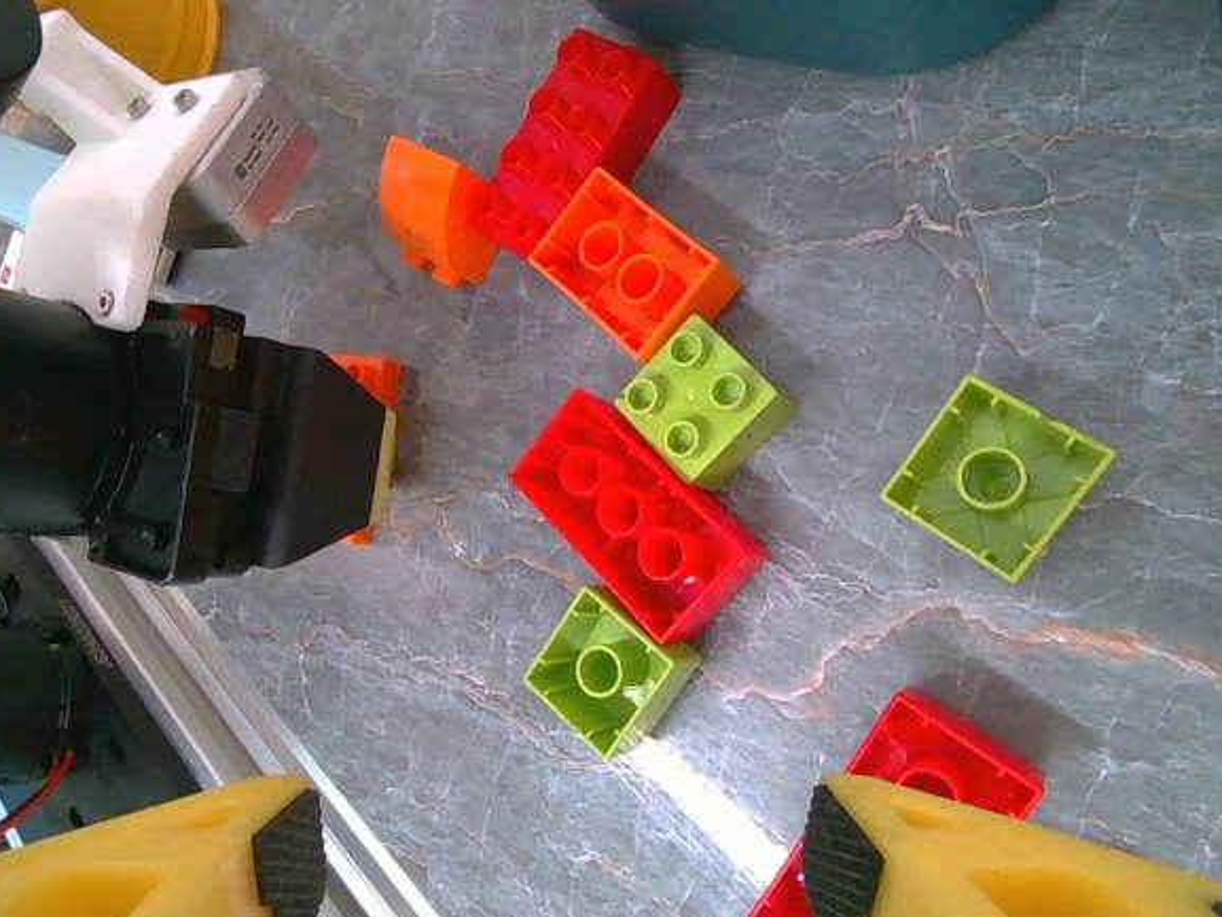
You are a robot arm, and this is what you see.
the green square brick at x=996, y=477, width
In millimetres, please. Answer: 31 millimetres
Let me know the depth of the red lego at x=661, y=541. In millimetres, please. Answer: 207 millimetres
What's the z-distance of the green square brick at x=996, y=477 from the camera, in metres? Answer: 0.171 metres
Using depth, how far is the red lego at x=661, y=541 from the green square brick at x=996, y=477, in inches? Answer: 3.0 inches
